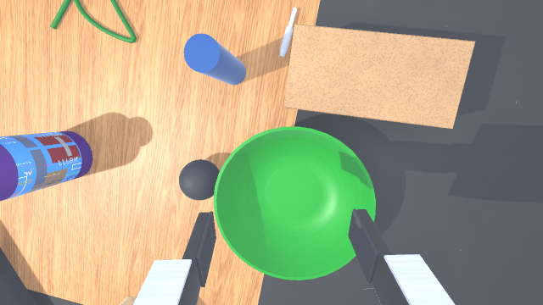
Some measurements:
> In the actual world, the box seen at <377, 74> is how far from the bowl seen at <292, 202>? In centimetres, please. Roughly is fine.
about 15 cm
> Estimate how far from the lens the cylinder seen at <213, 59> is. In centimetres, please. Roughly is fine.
about 17 cm
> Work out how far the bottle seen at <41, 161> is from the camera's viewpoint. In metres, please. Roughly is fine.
about 0.23 m
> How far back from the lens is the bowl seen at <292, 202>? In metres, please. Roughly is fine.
about 0.27 m
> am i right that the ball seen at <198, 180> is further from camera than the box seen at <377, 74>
yep
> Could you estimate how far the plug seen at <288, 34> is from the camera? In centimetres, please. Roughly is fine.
about 24 cm
